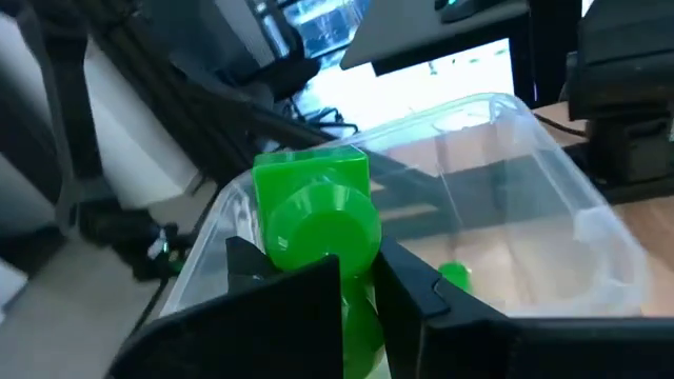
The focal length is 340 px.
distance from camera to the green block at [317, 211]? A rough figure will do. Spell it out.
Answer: Seventy-nine millimetres.
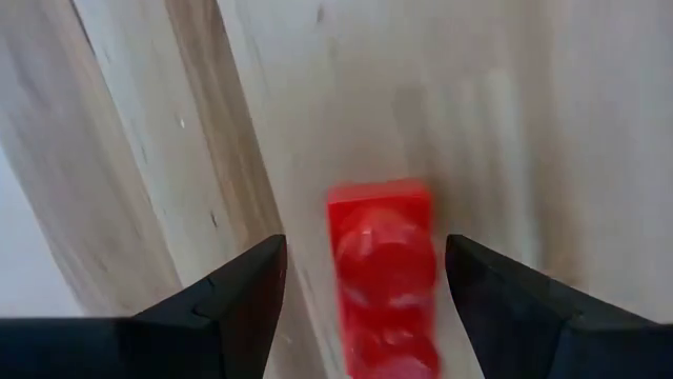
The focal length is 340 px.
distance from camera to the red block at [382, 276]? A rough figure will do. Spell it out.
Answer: One hundred two millimetres.
